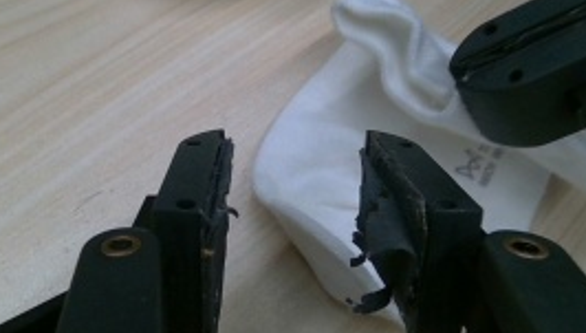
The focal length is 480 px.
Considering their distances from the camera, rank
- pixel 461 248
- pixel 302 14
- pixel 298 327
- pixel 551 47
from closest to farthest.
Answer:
pixel 461 248, pixel 551 47, pixel 298 327, pixel 302 14

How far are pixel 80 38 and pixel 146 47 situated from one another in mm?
25

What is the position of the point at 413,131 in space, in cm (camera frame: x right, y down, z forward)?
(3.8, -1.1, 15.5)

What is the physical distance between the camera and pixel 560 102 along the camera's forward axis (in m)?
0.101

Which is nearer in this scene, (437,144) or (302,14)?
(437,144)

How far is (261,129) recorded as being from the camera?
156 mm

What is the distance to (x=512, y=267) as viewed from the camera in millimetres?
66

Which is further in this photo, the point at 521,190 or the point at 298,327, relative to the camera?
the point at 521,190

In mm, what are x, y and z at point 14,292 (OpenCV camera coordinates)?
(-73, 33, 120)

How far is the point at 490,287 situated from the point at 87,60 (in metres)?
0.147

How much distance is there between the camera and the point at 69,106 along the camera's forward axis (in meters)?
0.151

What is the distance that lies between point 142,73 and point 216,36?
32 millimetres

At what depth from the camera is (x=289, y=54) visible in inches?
6.88

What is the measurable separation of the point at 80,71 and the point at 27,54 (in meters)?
0.021

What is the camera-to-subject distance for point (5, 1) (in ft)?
0.565

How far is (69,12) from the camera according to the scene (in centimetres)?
17.3

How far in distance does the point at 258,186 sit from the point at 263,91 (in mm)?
41

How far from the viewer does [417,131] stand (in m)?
0.156

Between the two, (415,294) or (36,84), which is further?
(36,84)

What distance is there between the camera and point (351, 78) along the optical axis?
16.1cm

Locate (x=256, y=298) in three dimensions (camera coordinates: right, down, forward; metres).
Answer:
(-0.010, 0.035, 0.128)

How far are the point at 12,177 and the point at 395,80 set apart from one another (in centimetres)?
11.3

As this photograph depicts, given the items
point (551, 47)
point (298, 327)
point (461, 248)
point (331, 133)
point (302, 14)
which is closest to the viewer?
point (461, 248)
